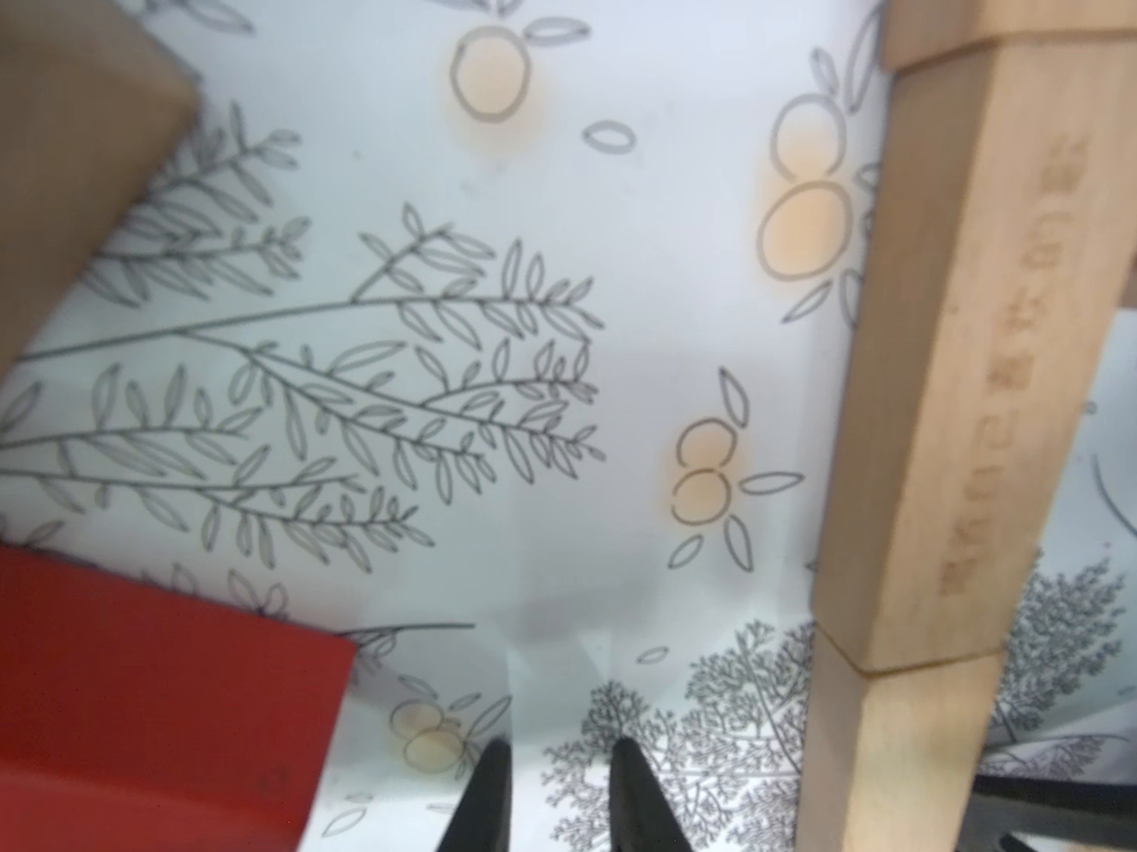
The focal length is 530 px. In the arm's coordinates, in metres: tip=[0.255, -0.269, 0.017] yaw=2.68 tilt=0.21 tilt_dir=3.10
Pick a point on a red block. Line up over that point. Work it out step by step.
Red block: at (62, 735)
Spot straight below the gripper: (552, 758)
Error right in the image ≈ -0.053 m
Error up in the image ≈ 0.039 m
Image right, in the arm's axes = (cos(yaw), sin(yaw)) = (cos(2.68), sin(2.68)) = (-0.895, 0.445)
Image up, in the arm's axes = (-sin(yaw), cos(yaw)) = (-0.445, -0.895)
Move = error right · image right + error up · image up = -0.053 · (-0.895, 0.445) + 0.039 · (-0.445, -0.895) = (0.030, -0.058) m
New position = tip + move = (0.255, -0.269) + (0.030, -0.058) = (0.285, -0.327) m
Distance to move = √(0.030² + (-0.058)²) = 0.065 m
Already lined up (within 0.02 m)? 0.065 ≥ 0.02, so no
